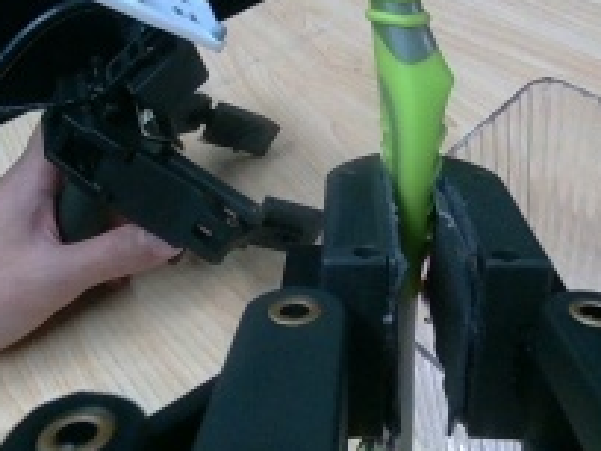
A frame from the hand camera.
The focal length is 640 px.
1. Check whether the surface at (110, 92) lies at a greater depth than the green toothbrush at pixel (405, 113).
Yes.
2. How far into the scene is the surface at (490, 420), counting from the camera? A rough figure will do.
3 in from the camera.
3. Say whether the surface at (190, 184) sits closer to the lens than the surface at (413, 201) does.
No.
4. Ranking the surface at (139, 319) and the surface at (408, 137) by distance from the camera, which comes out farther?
That's the surface at (139, 319).
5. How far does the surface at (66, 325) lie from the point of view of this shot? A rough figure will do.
Looks like 13 in.
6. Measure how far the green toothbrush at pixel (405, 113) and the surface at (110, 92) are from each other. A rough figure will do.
About 8 in, straight-line.
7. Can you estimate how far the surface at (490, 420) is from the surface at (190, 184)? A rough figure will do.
Estimated: 8 in.
